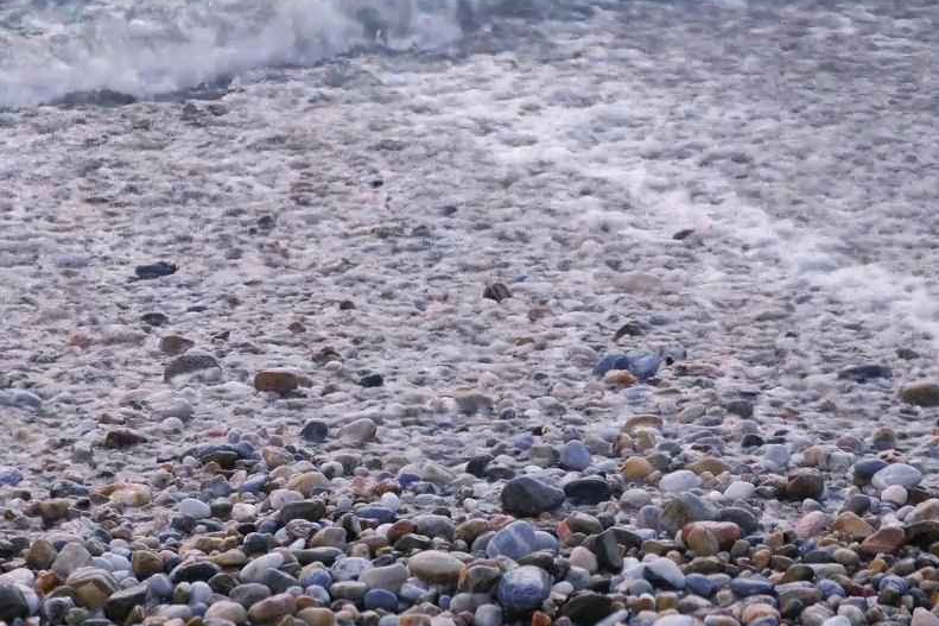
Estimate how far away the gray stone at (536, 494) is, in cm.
322.3
